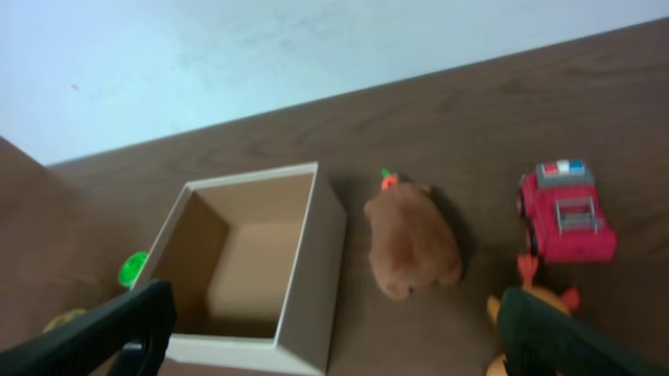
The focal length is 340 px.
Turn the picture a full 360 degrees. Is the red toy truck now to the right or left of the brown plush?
right
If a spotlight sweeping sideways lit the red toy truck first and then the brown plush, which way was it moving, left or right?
left
